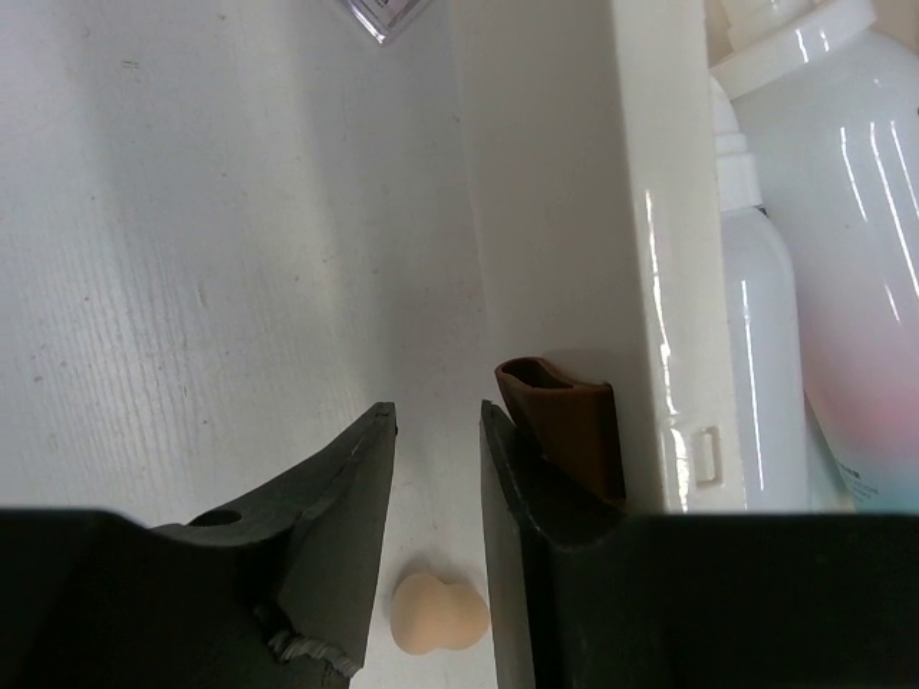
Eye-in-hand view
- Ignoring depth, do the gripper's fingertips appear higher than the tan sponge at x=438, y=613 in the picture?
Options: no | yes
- yes
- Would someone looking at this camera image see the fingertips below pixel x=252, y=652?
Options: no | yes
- no
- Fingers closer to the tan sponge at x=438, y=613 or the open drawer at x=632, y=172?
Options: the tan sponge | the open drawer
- the open drawer
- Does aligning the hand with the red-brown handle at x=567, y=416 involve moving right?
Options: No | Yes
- Yes
